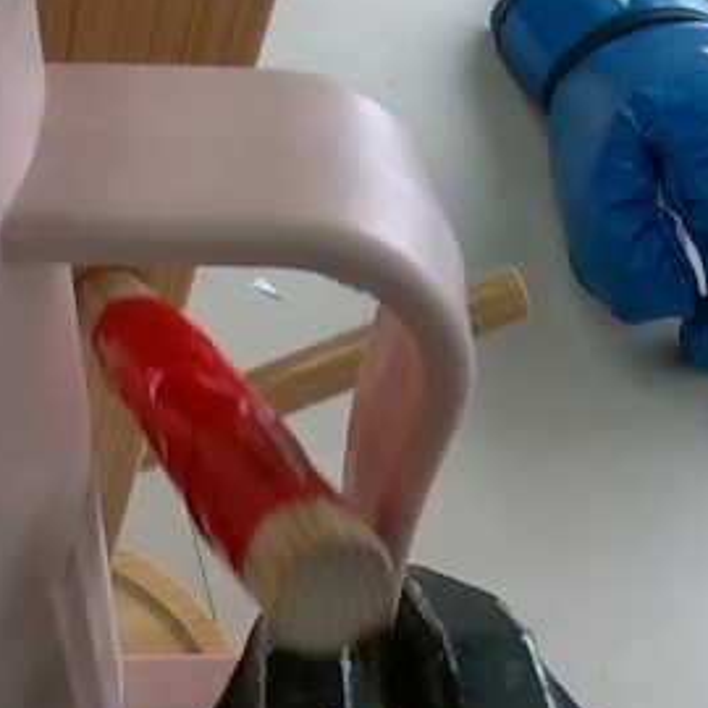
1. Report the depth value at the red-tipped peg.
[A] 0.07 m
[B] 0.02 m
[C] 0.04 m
A
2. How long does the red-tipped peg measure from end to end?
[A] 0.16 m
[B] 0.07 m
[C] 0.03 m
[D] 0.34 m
C
